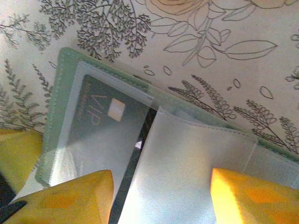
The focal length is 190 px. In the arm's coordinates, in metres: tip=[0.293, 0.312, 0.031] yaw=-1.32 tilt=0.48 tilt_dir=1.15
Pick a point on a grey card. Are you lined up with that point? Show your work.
Grey card: at (98, 120)
Spot straight below the gripper: (168, 170)
Error right in the picture ~ -0.048 m
Error up in the picture ~ 0.023 m
Picture right, in the arm's axes = (cos(yaw), sin(yaw)) = (cos(-1.32), sin(-1.32)) = (0.248, -0.969)
Picture up, in the arm's axes = (-sin(yaw), cos(yaw)) = (0.969, 0.248)
Move = error right * picture right + error up * picture up = -0.048 * (0.248, -0.969) + 0.023 * (0.969, 0.248) = (0.010, 0.052) m
Goal = tip + move = (0.293, 0.312) + (0.010, 0.052) = (0.303, 0.364) m
Length of the move = sqrt(0.010**2 + 0.052**2) = 0.053 m
Lined up (within 0.02 m)? 0.053 >= 0.02, so no
